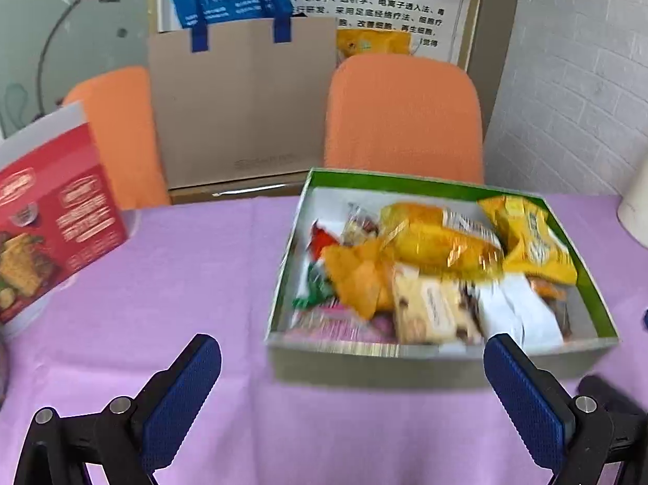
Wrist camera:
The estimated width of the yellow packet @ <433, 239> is 5.3 centimetres.
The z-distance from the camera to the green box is 19.9 centimetres.
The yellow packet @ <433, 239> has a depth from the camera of 23.7 centimetres.
